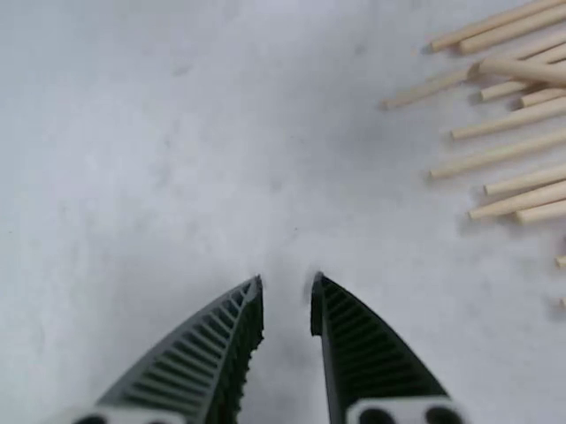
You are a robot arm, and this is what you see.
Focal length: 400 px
Query: When you look at this picture and think about how far things are from the camera, which would you say is nearer, pixel 478,326 or pixel 93,354? Tell me briefly.
Result: Pixel 478,326, it seems.
Query: What's the range from the camera to pixel 284,64? Tell me briefly.
Result: About 19.8 cm from the camera.
Query: Say how far pixel 319,70 is from pixel 383,193. Tell me briefly.
Result: 6.8 cm or so.
